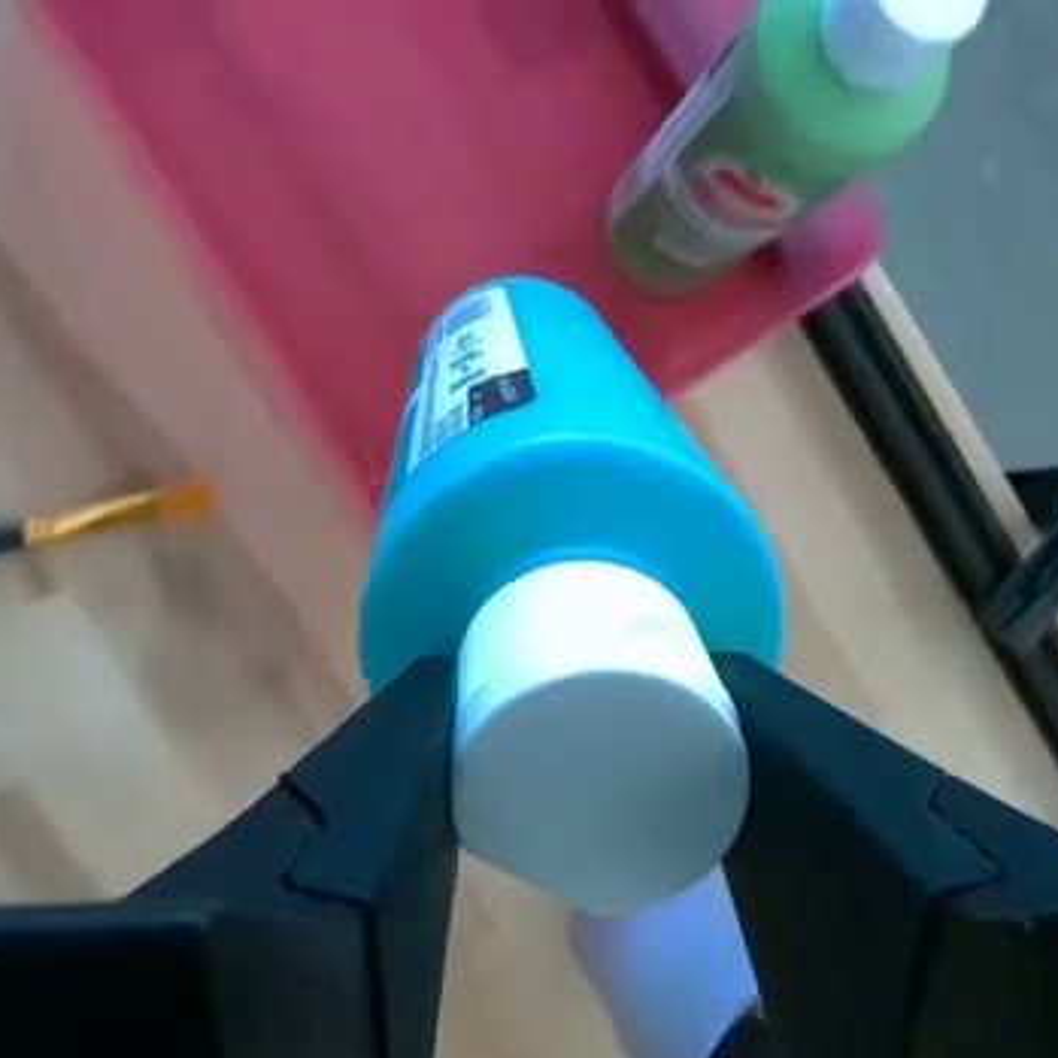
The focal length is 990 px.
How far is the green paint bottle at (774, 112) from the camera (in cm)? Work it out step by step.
Actual span ≈ 4.8 cm
Edges: (711, 64), (860, 178)
Apparent span = √((860 − 711)² + (178 − 64)²) = 188 px
Depth = focal length × actual span / apparent span = 990 × 4.8 / 188 = 25.3 cm
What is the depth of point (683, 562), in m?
0.11
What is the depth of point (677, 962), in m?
0.27
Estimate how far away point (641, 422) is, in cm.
11.4
